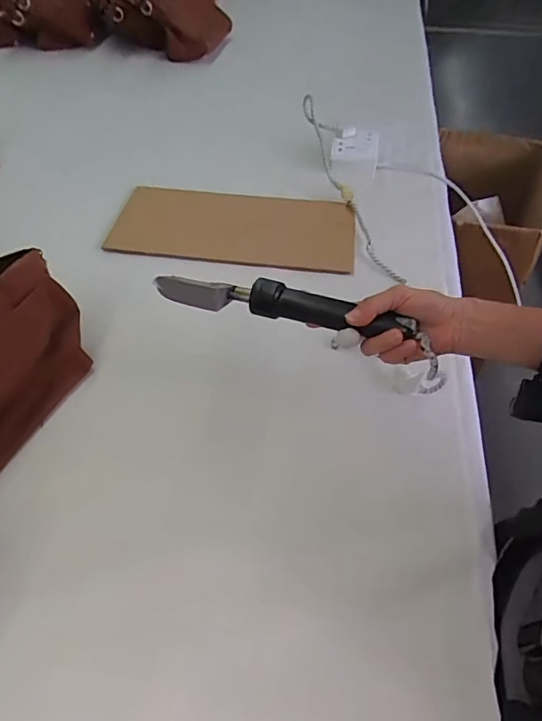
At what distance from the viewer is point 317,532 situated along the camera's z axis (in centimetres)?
51.2

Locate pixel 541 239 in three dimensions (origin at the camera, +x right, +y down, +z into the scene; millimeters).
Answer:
(576, -257, 1068)

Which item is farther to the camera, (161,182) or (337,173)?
(161,182)

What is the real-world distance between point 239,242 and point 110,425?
0.507 meters

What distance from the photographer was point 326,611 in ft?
1.569

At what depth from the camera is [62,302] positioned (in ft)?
1.963

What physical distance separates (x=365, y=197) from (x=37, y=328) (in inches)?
26.29

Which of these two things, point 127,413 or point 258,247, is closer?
point 127,413

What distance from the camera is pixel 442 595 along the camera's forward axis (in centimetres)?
47.0

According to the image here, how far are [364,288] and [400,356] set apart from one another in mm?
334

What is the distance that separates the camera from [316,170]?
1.013m

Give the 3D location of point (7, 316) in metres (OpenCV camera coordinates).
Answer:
(-0.282, -0.047, 0.537)

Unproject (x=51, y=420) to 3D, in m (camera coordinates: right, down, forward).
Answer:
(-0.259, 0.071, 0.592)

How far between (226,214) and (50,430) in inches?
20.90

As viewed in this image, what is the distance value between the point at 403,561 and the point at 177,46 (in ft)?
4.276

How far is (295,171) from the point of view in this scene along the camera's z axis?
105.6 centimetres

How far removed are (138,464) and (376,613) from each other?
307 mm

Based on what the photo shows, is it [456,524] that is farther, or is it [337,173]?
[337,173]

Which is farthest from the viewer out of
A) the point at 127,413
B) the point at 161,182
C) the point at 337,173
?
the point at 161,182

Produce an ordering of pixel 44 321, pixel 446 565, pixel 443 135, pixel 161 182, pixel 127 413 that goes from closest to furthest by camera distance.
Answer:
pixel 446 565, pixel 44 321, pixel 127 413, pixel 443 135, pixel 161 182

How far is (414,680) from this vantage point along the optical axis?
1.459 ft

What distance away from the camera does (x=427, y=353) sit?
460 mm

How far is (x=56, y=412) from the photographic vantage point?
0.600 m
